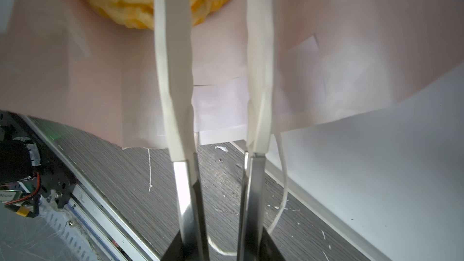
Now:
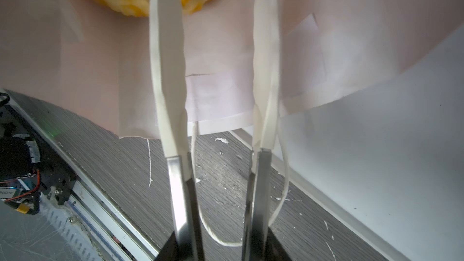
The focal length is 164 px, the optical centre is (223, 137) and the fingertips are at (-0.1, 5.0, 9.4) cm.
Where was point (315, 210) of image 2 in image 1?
[312, 220]
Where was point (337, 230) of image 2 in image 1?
[334, 240]
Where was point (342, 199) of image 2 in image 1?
[339, 210]
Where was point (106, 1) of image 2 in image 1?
[110, 15]
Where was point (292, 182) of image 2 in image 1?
[290, 192]
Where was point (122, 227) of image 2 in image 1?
[122, 232]
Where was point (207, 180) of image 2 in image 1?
[206, 187]
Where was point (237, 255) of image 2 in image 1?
out of view
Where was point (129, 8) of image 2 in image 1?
[133, 22]
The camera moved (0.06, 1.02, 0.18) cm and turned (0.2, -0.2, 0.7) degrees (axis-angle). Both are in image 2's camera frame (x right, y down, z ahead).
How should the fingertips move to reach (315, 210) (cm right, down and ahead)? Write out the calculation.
Same point in image 1: (312, 220)
Lens distortion: small, but non-square pixels can throw off triangulation
Estimated depth ≈ 17.1 cm
Right of the camera ≈ 9.6 cm
Down from the camera ≈ 7.1 cm
Offset = (right, down, depth) − fingertips = (9.6, 7.1, 17.1) − (-0.1, 5.0, 9.4) = (9.7, 2.1, 7.7) cm
Is that point where the fingertips would close? no
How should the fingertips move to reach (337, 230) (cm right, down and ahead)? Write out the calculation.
Same point in image 1: (334, 240)
Lens distortion: small, but non-square pixels can throw off triangulation
Estimated depth ≈ 16.6 cm
Right of the camera ≈ 11.7 cm
Down from the camera ≈ 8.8 cm
Offset = (right, down, depth) − fingertips = (11.7, 8.8, 16.6) − (-0.1, 5.0, 9.4) = (11.8, 3.8, 7.2) cm
Is that point where the fingertips would close? no
